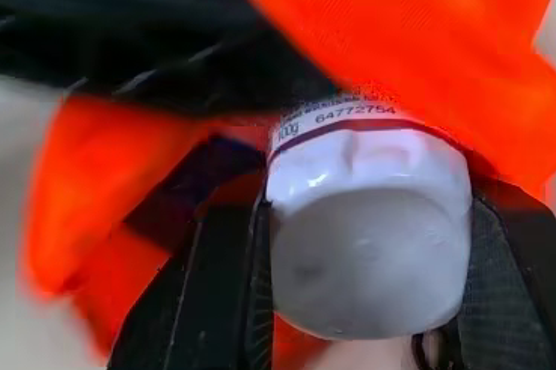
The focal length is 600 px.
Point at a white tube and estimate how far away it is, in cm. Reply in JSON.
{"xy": [368, 233], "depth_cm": 8.0}
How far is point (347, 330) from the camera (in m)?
0.090
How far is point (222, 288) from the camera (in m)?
0.065
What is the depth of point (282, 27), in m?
0.080
